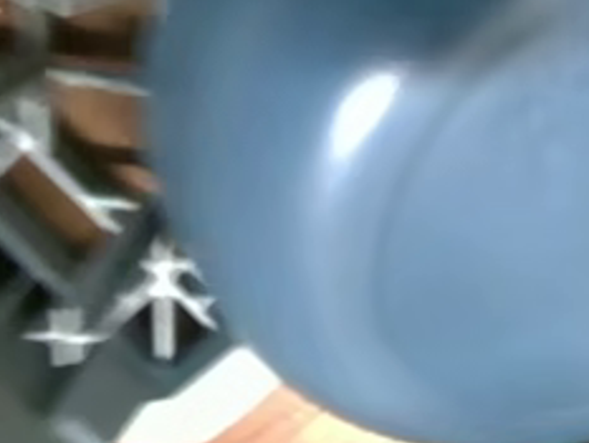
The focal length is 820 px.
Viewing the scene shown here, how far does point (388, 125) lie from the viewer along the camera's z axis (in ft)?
0.477

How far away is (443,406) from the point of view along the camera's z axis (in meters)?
0.192

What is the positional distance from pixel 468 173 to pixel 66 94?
5.65 inches

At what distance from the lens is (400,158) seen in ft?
0.489

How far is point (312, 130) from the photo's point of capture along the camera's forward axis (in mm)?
148

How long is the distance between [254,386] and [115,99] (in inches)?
3.80

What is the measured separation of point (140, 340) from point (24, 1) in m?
0.111

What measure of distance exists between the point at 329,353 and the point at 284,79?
62 mm

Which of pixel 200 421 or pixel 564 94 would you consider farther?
pixel 200 421

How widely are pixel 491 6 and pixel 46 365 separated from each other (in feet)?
0.552

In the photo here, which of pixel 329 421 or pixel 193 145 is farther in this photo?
pixel 329 421

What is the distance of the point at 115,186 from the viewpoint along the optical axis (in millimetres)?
256

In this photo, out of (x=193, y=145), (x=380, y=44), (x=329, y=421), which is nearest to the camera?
(x=380, y=44)

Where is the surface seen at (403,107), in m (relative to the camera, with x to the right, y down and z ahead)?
(0.019, -0.020, 0.144)

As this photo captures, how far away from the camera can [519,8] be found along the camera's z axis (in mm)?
137

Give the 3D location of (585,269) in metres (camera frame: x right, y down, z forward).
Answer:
(0.061, 0.010, 0.172)

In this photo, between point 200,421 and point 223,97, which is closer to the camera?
point 223,97

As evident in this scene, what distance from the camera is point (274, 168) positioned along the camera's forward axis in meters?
0.154

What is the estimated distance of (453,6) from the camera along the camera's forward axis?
13.8 cm

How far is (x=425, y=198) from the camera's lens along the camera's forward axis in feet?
0.506

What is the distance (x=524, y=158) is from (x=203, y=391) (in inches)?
5.55

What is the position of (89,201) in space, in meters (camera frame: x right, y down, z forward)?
(-0.061, -0.007, 0.250)

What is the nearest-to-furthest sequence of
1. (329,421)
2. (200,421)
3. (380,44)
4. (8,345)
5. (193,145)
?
1. (380,44)
2. (193,145)
3. (8,345)
4. (200,421)
5. (329,421)
